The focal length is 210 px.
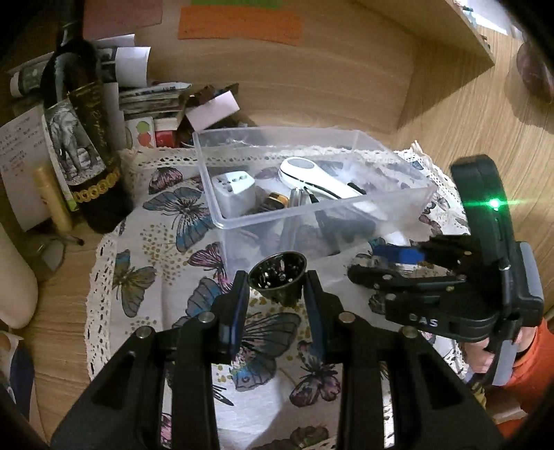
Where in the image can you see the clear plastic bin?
[311, 211]

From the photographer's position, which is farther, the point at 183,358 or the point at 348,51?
the point at 348,51

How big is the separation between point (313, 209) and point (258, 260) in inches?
2.25

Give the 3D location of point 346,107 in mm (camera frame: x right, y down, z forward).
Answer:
(151, -254, 395)

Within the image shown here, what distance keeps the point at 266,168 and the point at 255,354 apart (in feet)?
0.83

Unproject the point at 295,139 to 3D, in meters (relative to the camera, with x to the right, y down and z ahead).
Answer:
(0.026, -0.119, 0.282)

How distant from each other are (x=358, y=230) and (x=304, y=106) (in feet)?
0.97

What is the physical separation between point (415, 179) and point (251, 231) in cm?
23.1

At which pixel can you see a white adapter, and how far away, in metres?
(233, 190), 0.183 metres

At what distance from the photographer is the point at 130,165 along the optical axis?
0.698 ft

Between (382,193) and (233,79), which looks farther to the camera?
(233,79)

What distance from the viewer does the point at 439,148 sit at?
0.36 metres

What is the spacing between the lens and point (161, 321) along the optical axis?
13.0 cm

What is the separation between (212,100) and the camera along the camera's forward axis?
24.9 centimetres

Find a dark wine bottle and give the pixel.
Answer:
(81, 145)

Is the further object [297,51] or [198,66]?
[297,51]

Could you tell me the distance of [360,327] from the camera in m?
0.07

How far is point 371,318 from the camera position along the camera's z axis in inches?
6.27

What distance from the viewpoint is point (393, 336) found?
6.5cm

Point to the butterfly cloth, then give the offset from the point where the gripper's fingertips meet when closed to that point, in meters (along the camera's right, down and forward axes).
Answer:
(138, 270), offset (-0.126, 0.007, 0.029)

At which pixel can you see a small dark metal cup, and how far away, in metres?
(278,277), 0.128 metres

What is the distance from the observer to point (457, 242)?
0.15 meters
